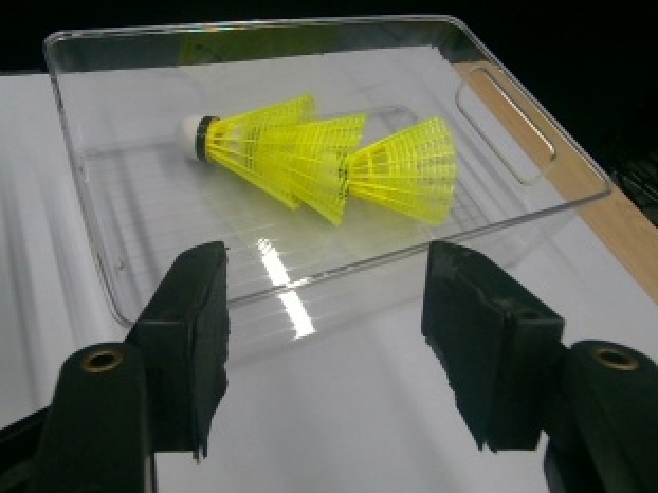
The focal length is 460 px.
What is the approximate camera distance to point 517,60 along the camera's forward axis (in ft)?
4.437

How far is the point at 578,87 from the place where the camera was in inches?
52.96

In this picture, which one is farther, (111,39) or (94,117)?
(94,117)

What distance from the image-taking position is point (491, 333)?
76 millimetres

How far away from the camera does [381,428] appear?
22.7cm

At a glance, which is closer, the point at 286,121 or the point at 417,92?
the point at 286,121

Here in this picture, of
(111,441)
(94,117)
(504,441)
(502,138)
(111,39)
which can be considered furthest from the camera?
(502,138)

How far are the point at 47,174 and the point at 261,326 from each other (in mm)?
148

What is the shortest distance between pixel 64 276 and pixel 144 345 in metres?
0.183

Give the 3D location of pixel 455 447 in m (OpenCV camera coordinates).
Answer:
(0.062, 0.100, 0.234)

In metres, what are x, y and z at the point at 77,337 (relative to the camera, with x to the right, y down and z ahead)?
(-0.117, 0.042, 0.204)

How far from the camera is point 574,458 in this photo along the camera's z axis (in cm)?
6.7

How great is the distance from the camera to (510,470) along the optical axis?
0.774 feet

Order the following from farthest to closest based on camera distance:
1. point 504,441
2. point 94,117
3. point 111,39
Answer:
point 94,117, point 111,39, point 504,441

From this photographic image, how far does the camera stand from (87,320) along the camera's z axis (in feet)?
0.688

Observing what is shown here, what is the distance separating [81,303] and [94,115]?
0.427 feet

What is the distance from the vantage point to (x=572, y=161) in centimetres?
27.7

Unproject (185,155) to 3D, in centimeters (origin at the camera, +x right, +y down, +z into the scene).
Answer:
(-8.7, -5.5, 27.2)

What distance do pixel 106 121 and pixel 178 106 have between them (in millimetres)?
48

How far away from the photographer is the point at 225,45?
253 mm

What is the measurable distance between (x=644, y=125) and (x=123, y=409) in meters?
1.790

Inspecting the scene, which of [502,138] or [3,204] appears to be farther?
[502,138]

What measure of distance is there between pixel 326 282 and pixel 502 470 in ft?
0.474
